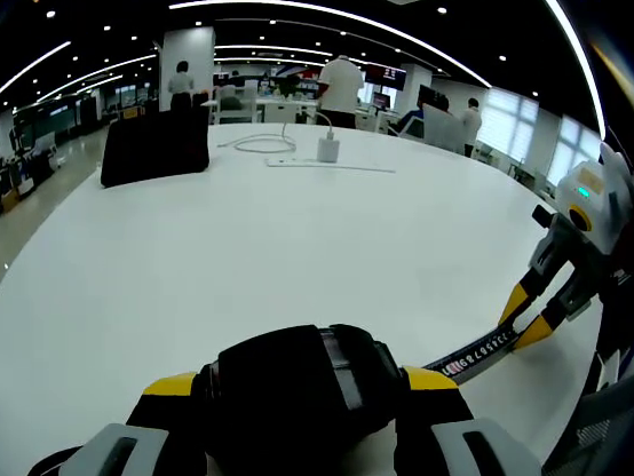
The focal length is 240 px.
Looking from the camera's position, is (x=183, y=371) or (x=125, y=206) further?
(x=125, y=206)

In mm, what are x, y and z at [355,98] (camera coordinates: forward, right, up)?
(2423, 436, 1583)

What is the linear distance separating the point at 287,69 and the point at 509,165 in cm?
554.9

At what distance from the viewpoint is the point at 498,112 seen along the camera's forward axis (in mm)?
3654

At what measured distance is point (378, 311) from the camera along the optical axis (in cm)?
19.3

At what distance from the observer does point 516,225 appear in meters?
0.447

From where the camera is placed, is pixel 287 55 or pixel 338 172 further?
pixel 287 55

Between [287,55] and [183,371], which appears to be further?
[287,55]

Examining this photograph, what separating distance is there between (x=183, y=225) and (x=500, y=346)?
0.353 m

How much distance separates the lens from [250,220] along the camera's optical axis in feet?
0.923

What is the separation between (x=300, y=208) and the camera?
319 millimetres

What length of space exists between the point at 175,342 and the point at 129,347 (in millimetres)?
40

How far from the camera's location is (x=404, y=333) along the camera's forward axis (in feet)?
0.579

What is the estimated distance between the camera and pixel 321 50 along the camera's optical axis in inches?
185.87

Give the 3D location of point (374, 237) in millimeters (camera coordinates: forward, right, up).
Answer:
(286, 69, 1)

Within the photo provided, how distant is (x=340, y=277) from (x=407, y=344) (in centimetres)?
8.7

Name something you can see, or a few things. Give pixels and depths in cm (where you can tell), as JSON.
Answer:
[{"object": "black tape measure case", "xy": [295, 401]}, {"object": "blade", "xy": [478, 354], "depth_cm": 15.0}]

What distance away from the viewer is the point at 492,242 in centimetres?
34.1
